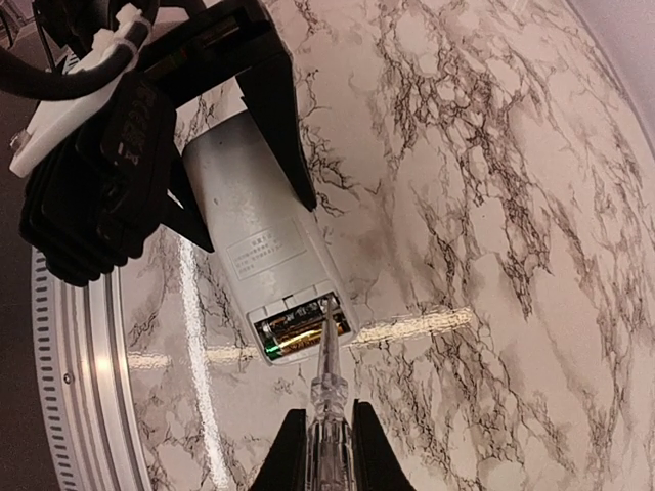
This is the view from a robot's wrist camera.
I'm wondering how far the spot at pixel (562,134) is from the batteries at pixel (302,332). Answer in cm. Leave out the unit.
39.2
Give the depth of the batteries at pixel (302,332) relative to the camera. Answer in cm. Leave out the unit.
17.3
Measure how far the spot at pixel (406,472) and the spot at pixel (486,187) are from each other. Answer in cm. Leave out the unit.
28.3
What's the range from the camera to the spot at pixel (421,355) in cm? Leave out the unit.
29.0
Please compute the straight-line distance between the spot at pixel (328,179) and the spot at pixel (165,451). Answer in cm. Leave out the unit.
30.0
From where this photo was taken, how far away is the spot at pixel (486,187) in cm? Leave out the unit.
32.7
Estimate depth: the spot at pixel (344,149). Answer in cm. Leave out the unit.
33.4
